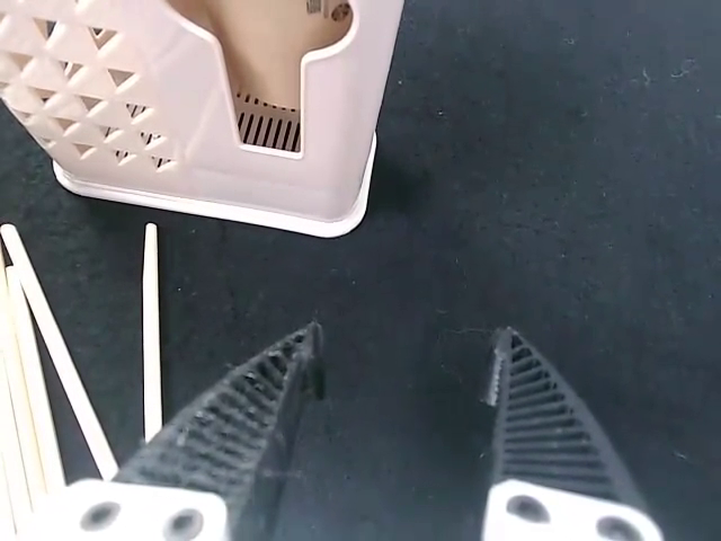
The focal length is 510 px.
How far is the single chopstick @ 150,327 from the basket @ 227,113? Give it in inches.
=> 3.6 inches
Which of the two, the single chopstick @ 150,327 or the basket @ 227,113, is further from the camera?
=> The single chopstick lies farther out.
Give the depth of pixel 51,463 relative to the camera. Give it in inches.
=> It's about 7.1 inches away.
